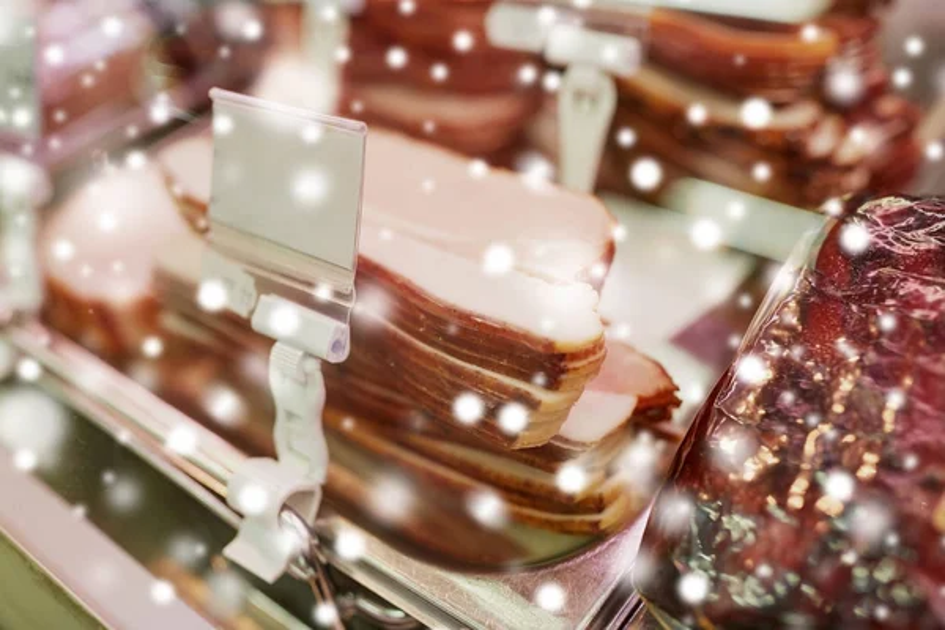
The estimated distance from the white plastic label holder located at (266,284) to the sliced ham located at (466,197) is 3.6 inches.
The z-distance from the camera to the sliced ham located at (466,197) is 19.2 inches.
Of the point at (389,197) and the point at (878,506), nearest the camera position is the point at (878,506).
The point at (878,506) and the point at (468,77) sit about 12.2 inches from each other.
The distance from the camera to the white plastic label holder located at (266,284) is 17.2 inches.
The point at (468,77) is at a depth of 23.0 inches.
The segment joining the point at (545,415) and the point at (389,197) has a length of 4.4 inches.
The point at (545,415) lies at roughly 16.5 inches from the camera.
